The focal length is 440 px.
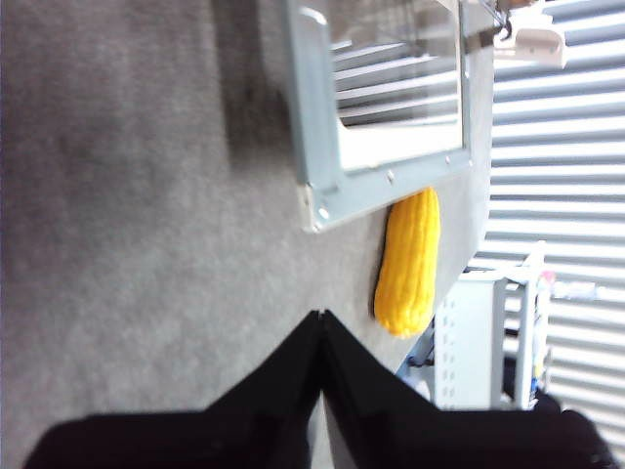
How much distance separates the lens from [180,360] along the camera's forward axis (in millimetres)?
182

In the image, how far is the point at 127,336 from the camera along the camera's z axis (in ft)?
0.53

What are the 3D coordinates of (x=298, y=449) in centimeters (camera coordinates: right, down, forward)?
(-0.4, 4.3, 9.0)

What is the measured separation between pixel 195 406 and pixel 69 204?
3.98 inches

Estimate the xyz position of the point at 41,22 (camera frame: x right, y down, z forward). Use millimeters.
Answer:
(-82, -63, 131)

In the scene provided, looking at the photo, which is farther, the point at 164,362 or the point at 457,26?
the point at 457,26

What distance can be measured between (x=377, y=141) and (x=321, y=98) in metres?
0.07

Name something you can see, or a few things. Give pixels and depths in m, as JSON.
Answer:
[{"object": "light perforated metal stand", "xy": [468, 342], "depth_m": 1.650}]

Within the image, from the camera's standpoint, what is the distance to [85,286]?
14.6 cm

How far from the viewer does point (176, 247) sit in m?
0.18

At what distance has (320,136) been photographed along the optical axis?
0.590 feet

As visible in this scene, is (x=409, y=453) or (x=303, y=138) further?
(x=303, y=138)

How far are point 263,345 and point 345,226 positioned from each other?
108 mm

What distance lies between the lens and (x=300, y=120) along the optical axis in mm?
169

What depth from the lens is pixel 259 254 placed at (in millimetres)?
223

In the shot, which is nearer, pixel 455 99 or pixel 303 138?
pixel 303 138

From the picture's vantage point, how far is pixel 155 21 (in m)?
0.17

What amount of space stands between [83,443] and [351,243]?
0.27 meters
